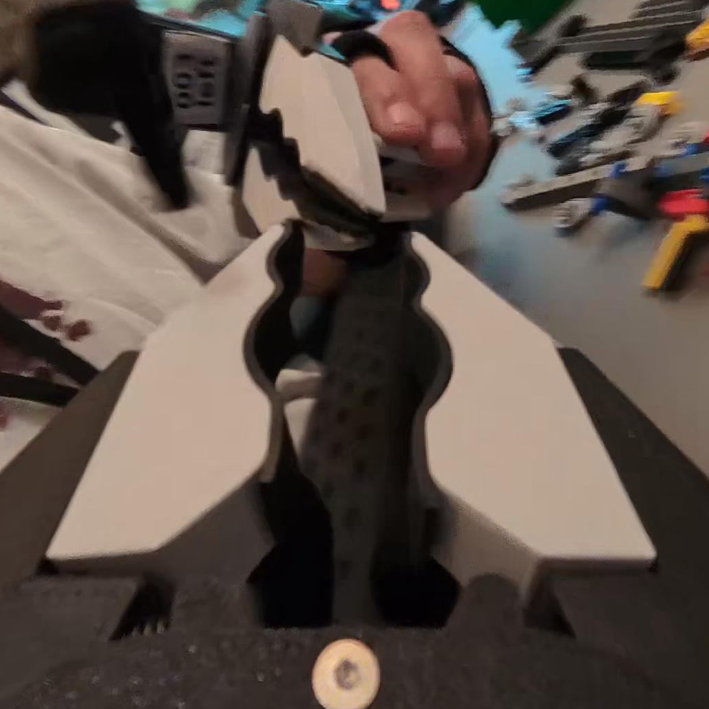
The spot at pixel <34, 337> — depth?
314 mm
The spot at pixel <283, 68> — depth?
178 mm
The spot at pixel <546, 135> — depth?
337 mm
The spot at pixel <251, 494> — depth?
73 mm
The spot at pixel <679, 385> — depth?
172 mm
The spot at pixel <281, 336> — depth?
105 mm
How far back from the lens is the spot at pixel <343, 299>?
397 mm
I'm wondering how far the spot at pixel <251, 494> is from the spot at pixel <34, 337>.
295 mm
